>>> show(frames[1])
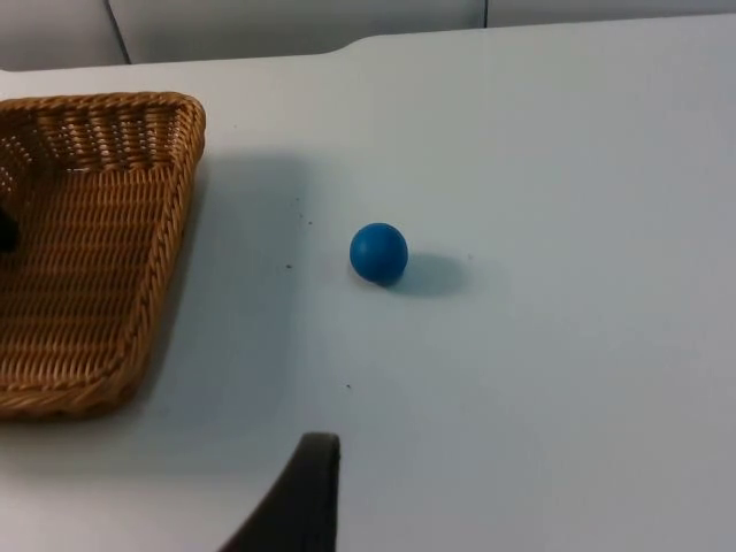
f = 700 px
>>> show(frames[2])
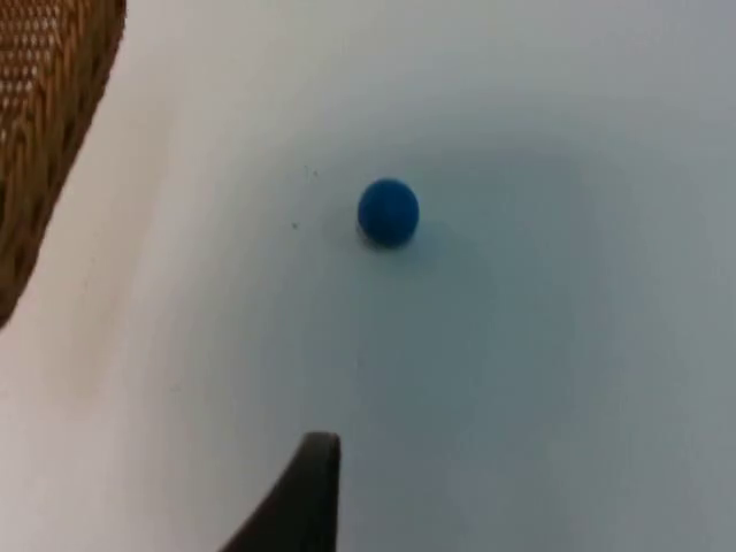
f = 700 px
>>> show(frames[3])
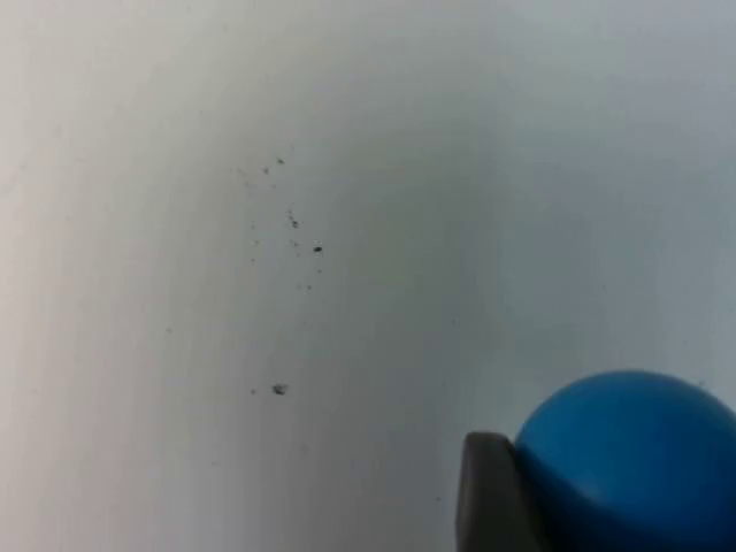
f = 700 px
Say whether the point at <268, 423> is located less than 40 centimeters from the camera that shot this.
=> Yes.
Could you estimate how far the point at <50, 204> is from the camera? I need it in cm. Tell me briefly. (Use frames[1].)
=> About 56.1 centimeters.
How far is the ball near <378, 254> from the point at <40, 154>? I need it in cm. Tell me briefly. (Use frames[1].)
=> Roughly 31.1 centimeters.
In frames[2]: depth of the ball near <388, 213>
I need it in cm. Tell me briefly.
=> Approximately 44.1 centimeters.
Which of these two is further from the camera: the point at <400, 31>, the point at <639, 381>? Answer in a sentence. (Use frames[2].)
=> I think the point at <400, 31>.
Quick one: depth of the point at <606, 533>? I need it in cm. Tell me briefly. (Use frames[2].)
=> Approximately 35.9 centimeters.
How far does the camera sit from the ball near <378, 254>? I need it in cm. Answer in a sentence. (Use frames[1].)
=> It's about 46.4 centimeters away.
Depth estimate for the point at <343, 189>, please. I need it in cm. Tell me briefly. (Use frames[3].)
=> Maybe 22.4 centimeters.
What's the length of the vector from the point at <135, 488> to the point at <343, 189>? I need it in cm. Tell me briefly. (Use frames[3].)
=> Roughly 12.0 centimeters.
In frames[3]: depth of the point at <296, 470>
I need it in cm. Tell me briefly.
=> 23.1 centimeters or so.
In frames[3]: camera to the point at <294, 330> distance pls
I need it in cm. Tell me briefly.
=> Approximately 22.9 centimeters.
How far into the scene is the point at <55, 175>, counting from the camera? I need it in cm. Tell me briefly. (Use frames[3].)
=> 23.1 centimeters from the camera.
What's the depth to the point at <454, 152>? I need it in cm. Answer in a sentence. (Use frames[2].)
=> Its depth is about 50.7 centimeters.
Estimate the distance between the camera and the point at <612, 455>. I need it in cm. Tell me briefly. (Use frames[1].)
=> Depth: 39.4 centimeters.
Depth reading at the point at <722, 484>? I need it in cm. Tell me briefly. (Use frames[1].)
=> 37.8 centimeters, roughly.
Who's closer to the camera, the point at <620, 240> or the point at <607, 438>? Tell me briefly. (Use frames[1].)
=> The point at <607, 438>, by the look of it.
